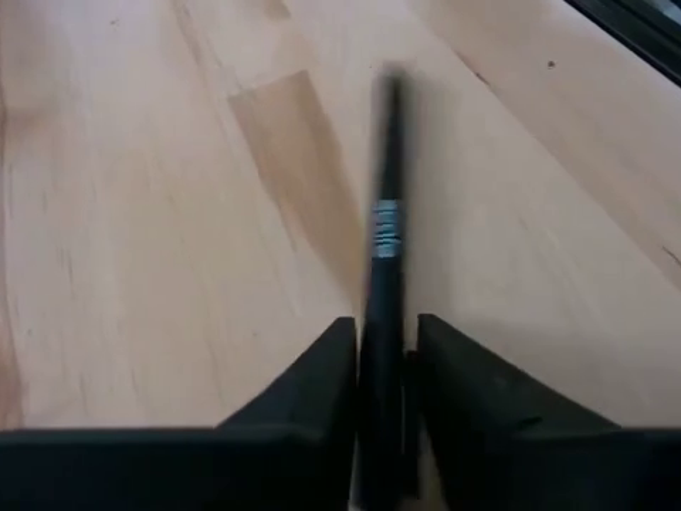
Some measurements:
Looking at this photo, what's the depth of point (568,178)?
Looks like 0.132 meters.

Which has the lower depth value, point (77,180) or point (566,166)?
Point (566,166).

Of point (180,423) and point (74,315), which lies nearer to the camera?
Point (180,423) is nearer.

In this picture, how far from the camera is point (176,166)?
About 0.157 meters.

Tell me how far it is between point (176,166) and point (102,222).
They're about 0.029 meters apart.

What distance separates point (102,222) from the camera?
Point (102,222) sits about 0.148 meters away.

